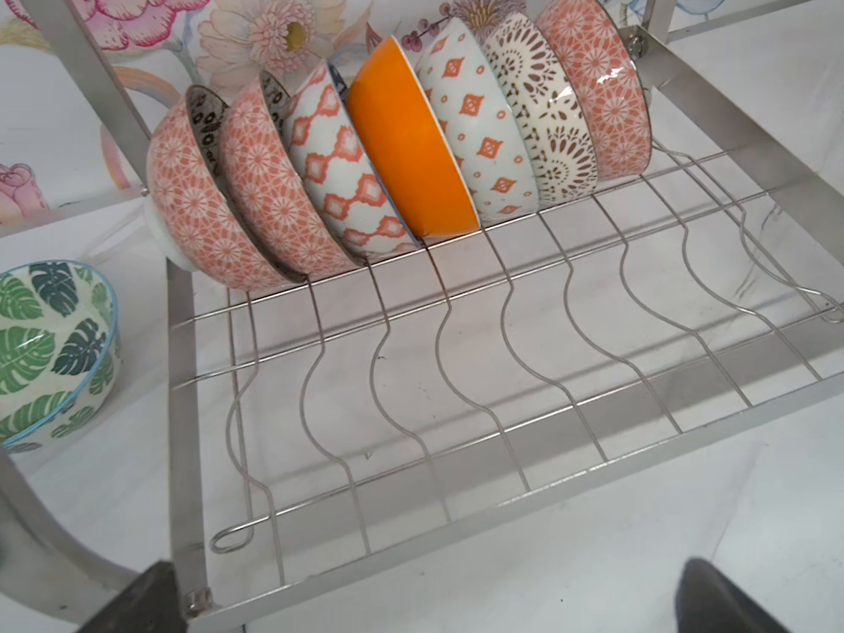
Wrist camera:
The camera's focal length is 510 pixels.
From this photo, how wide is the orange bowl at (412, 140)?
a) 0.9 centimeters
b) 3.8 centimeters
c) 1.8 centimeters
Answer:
b)
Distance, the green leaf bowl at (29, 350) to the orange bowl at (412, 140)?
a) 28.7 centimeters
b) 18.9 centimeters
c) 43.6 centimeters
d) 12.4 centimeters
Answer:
a)
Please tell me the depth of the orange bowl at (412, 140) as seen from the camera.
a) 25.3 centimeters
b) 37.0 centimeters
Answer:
a)
